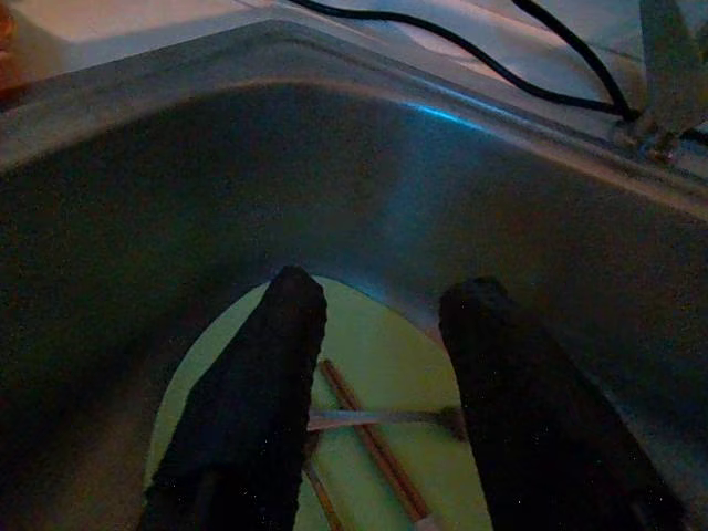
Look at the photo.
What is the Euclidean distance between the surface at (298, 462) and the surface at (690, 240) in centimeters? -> 27.7
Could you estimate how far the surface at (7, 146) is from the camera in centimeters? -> 14.8
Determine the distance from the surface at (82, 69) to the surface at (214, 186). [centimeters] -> 7.8
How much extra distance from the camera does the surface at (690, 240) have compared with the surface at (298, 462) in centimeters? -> 18.3
